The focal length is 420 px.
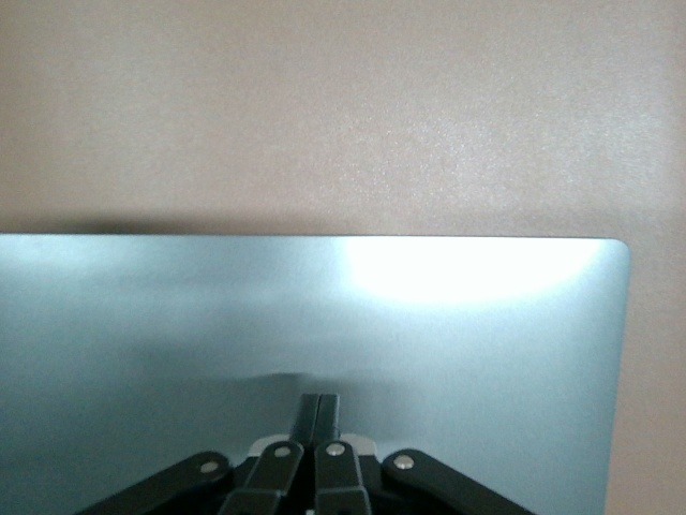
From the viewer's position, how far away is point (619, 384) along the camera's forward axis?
212 millimetres

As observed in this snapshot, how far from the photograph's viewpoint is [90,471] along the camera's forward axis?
0.186 m

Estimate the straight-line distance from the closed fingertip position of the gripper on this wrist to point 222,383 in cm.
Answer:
5.1

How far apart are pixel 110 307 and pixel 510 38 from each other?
21.2 cm

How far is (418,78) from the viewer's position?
183 mm

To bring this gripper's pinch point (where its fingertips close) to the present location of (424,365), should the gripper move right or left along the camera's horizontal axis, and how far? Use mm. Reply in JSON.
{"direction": "right", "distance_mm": 47}

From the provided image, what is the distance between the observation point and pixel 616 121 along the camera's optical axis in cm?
19.4

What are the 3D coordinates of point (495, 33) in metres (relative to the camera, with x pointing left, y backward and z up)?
(-0.066, -0.183, 0.102)

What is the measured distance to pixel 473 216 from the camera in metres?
0.193

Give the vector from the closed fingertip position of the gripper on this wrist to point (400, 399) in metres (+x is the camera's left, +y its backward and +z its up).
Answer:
(-0.036, -0.032, -0.003)

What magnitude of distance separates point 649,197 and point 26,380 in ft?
0.978

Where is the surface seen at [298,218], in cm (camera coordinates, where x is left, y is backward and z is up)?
(2.1, -18.6, 2.0)

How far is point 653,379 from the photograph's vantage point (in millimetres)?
213

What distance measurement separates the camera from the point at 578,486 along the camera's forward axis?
0.695 feet

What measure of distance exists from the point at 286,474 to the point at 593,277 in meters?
0.169

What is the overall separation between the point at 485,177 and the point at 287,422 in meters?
0.145

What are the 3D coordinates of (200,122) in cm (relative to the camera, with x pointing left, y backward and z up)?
(6.2, -17.7, 6.0)

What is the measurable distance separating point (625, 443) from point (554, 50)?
0.201 meters

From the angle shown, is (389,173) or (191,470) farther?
(389,173)

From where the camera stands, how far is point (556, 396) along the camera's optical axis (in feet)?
0.669

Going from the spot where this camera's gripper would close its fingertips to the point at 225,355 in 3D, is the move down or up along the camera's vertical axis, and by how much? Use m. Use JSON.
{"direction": "up", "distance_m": 0.021}

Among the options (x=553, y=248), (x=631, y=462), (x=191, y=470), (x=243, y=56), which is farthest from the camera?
(x=631, y=462)

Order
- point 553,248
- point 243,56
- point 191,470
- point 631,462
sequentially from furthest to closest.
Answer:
1. point 631,462
2. point 553,248
3. point 243,56
4. point 191,470

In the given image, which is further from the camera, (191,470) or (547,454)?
(547,454)

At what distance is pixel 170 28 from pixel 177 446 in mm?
182

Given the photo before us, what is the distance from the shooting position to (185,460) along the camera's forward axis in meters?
0.113

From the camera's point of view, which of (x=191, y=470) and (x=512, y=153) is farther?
(x=512, y=153)
